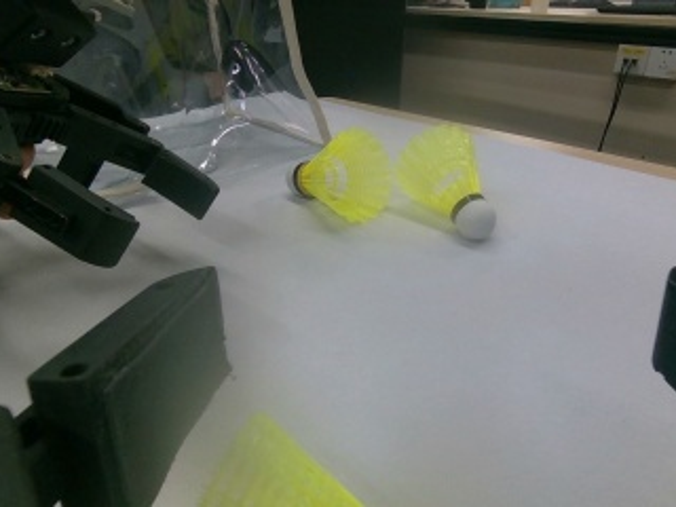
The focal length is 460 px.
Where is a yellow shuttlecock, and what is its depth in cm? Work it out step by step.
Pixel: (438, 182)
Edges: (424, 130), (458, 233)
Span in pixels = sqrt((458 - 424)^2 + (233 - 130)^2) = 108 px
Actual span: about 7.7 cm
Depth = focal length * actual span / span in pixels = 460 * 7.7 / 108 = 32.8 cm
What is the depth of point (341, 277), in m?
0.266
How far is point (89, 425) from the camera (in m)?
0.055
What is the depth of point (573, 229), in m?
0.318
